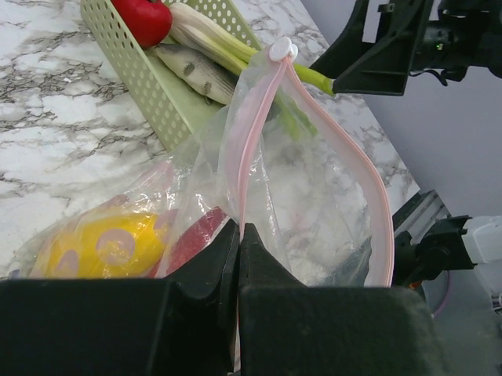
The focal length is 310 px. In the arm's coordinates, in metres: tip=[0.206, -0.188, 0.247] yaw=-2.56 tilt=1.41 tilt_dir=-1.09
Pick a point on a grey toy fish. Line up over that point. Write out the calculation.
Grey toy fish: pixel (206, 77)
Going straight down, the gripper lands at: (134, 301)
Error right in the picture ≈ 0.037 m
Error up in the picture ≈ 0.313 m
Picture right, in the arm's axes = (cos(yaw), sin(yaw)) = (cos(-2.56), sin(-2.56)) = (-0.836, -0.549)
Picture up, in the arm's axes = (-sin(yaw), cos(yaw)) = (0.549, -0.836)
Move = error right · picture right + error up · picture up = 0.037 · (-0.836, -0.549) + 0.313 · (0.549, -0.836) = (0.141, -0.282) m
Goal = tip + move = (0.206, -0.188) + (0.141, -0.282) = (0.347, -0.470) m
Distance to move = √(0.141² + (-0.282)²) = 0.315 m
Already lined up (within 0.02 m)? 0.315 ≥ 0.02, so no
